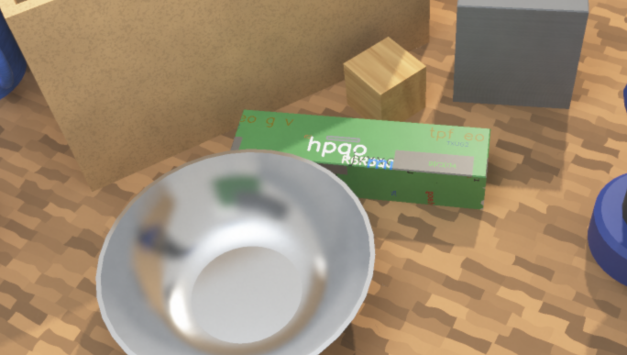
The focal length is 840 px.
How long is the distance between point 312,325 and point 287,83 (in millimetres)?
207

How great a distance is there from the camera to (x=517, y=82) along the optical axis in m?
0.628

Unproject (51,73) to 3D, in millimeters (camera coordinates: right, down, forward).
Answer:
(-170, -67, 547)

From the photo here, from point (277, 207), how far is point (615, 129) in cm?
26.1

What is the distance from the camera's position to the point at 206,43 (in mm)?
591

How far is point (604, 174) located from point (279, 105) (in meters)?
0.253

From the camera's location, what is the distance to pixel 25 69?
0.729 m

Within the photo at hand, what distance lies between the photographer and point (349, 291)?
52.9 centimetres

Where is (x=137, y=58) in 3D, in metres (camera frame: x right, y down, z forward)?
(-0.119, -0.081, 0.571)

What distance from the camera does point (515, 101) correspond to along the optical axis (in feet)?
2.113

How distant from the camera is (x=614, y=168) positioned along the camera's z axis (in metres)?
0.602

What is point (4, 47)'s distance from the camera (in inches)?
27.30

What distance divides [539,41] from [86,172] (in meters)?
0.342

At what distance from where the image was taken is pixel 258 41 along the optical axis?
0.612m
